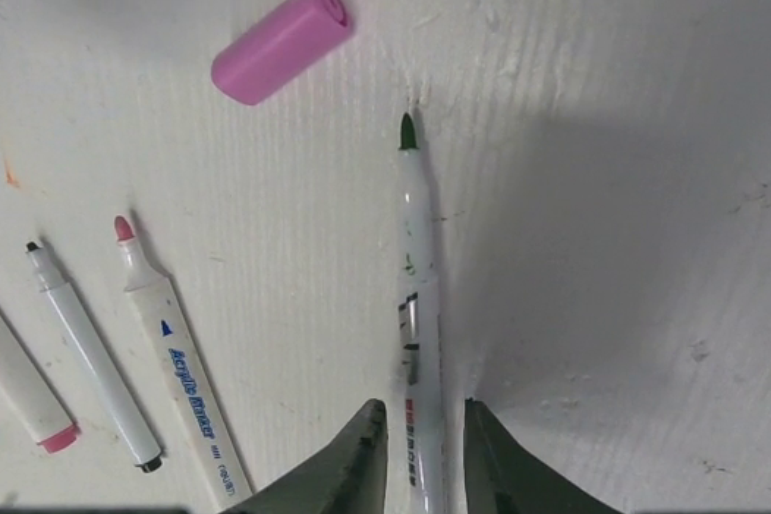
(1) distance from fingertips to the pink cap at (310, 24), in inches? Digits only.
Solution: 3.6
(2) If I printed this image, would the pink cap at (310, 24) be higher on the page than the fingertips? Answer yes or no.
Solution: yes
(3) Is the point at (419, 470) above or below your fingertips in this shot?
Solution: below
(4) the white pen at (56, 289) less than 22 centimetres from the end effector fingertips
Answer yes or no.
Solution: yes
